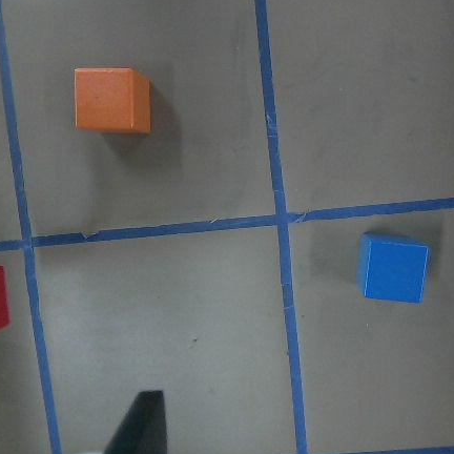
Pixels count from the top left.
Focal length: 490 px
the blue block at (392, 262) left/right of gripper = Right.
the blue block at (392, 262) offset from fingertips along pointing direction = 24.3 cm.
